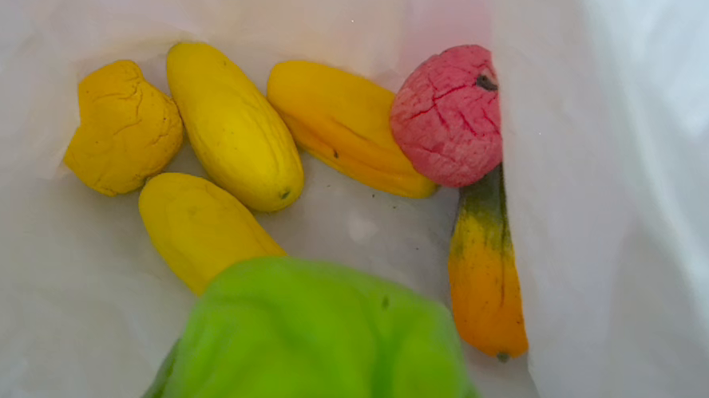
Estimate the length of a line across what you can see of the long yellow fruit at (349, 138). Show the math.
Actual size: about 5.5 cm
Endpoints: (335, 168), (376, 85)
Size in the image = sqrt((376 - 335)^2 + (168 - 85)^2) = 93 px
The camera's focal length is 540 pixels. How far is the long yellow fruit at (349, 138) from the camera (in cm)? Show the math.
Distance from the camera = focal length * actual size / size in the image = 540 * 5.5 / 93 = 31.9 cm
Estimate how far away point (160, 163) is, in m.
0.33
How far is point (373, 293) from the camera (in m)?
0.09
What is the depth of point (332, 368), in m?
0.08
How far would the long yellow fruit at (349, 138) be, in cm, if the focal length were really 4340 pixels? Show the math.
Distance from the camera = focal length * actual size / size in the image = 4340 * 5.5 / 93 = 256.7 cm
